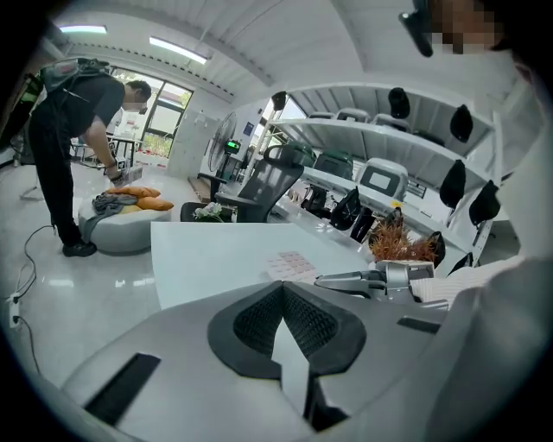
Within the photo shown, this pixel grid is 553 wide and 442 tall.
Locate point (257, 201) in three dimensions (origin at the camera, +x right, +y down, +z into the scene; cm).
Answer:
(-14.7, -13.3, 90.6)

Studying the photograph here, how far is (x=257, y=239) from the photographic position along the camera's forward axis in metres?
0.377

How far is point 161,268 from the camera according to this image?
16.1 cm

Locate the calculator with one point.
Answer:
(292, 263)

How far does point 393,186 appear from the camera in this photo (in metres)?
0.601

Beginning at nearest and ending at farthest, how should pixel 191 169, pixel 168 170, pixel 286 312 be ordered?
pixel 286 312 < pixel 168 170 < pixel 191 169

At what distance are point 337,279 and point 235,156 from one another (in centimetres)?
468.1

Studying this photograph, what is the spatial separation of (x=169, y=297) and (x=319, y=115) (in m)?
1.502

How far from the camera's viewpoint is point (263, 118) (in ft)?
13.495

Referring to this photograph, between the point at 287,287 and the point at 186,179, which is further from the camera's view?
the point at 186,179

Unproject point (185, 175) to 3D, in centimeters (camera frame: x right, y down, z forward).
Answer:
(-252.8, -121.4, 299.8)

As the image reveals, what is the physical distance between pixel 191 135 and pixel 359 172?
387.0cm

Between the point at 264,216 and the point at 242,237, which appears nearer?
the point at 242,237

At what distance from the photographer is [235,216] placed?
925 mm

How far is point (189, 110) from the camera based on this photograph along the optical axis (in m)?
2.347

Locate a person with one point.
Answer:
(73, 129)

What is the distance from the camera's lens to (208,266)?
0.213 metres

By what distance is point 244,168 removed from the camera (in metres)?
4.392

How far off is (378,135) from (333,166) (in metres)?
0.385
